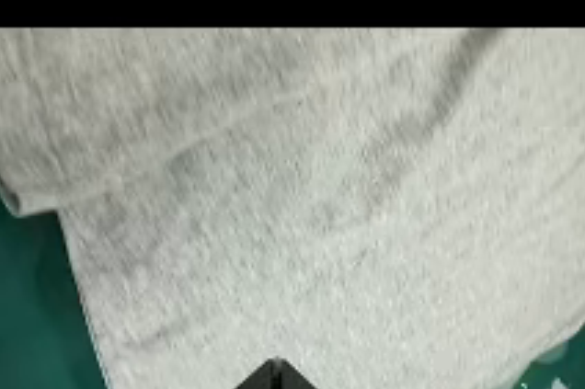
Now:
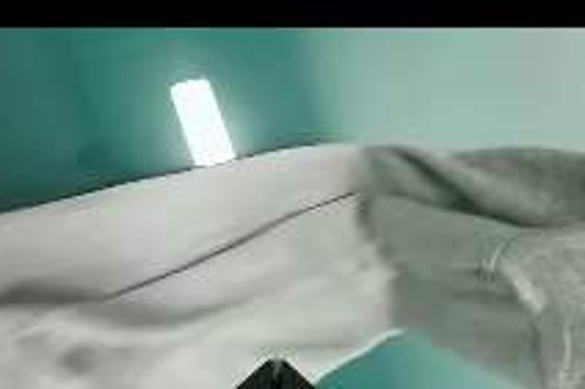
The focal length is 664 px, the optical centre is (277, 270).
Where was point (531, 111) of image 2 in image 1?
out of view
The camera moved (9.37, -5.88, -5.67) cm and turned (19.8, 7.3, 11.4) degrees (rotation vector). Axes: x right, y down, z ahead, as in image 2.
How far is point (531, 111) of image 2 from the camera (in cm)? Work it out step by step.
Same point in image 1: out of view, so can't triangulate
Estimated depth: about 59.4 cm
